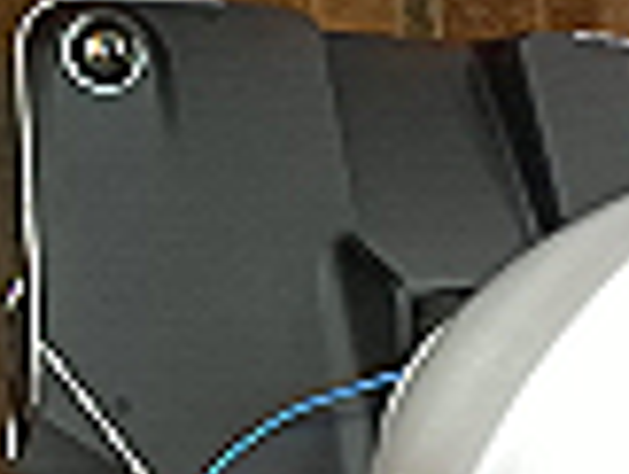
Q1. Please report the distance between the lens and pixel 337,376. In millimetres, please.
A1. 456 mm

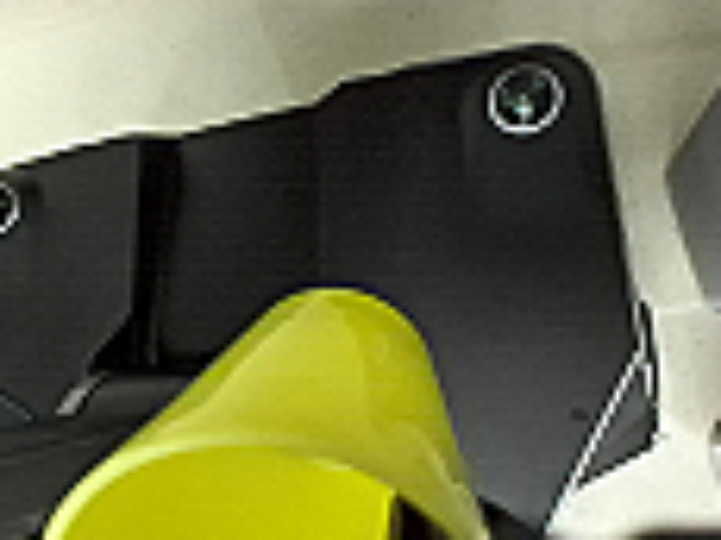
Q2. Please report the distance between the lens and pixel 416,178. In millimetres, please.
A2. 454 mm

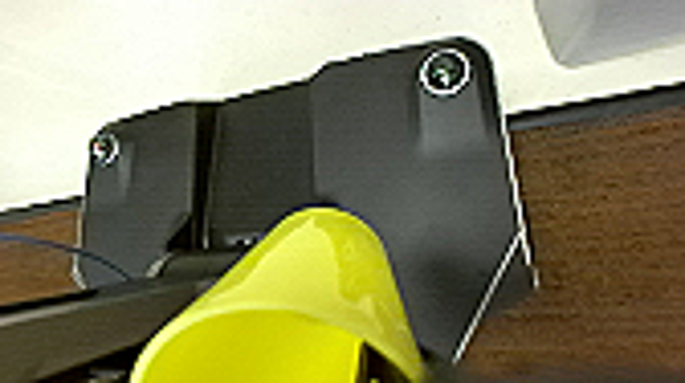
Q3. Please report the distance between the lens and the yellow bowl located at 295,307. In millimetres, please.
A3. 89 mm

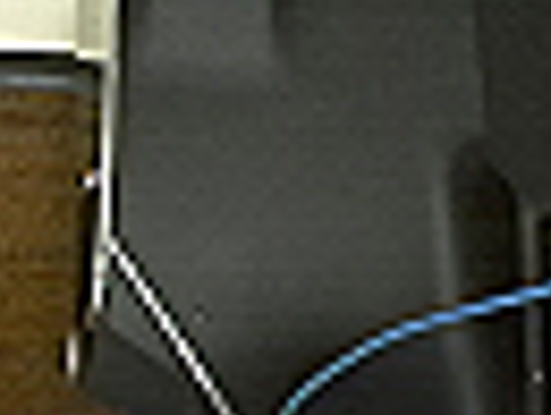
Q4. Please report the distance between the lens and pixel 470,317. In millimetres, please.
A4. 425 mm

